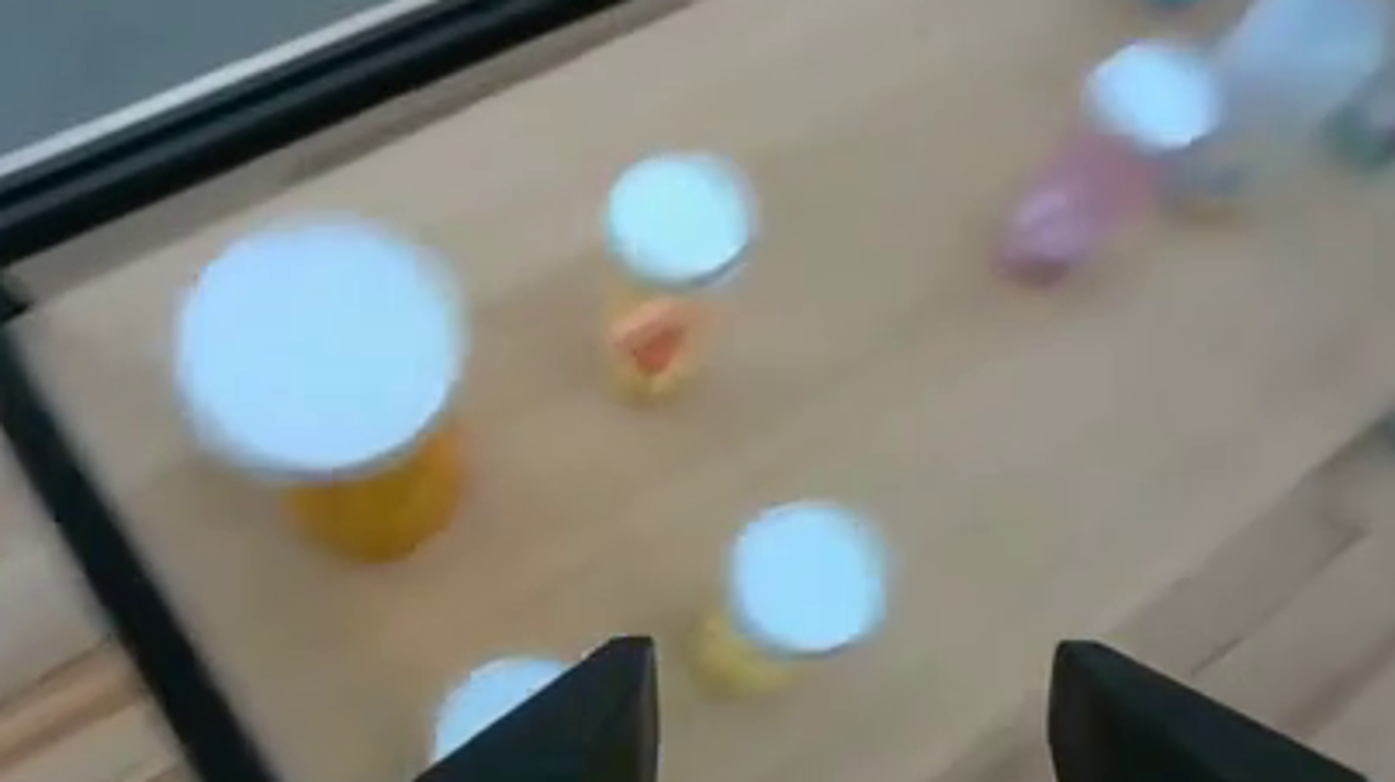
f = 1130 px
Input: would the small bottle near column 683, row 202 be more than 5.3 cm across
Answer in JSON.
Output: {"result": false}
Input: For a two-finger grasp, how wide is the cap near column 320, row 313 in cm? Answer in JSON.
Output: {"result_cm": 4.4}
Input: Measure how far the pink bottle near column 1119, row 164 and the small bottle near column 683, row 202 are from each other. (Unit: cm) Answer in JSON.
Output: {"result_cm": 10.1}
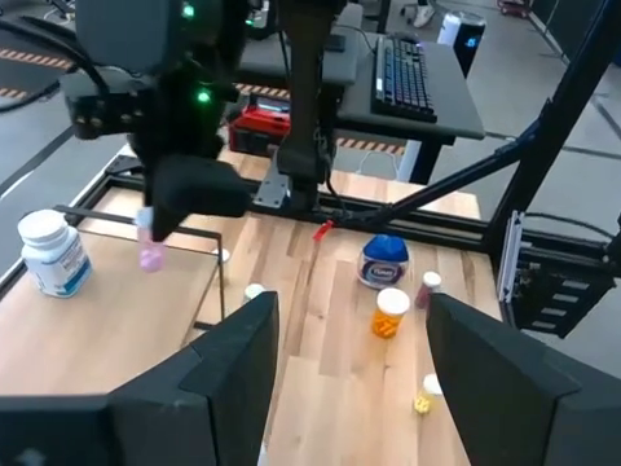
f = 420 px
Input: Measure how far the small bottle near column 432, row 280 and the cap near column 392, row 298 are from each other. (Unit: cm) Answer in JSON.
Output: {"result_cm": 8.4}
